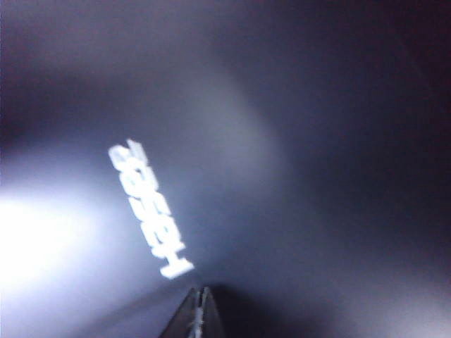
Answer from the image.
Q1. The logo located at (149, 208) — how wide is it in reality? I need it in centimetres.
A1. roughly 1.2 cm

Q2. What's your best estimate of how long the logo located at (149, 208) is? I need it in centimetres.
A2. Approximately 5.1 cm.

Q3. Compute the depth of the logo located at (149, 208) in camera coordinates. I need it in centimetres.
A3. Around 11.7 cm.

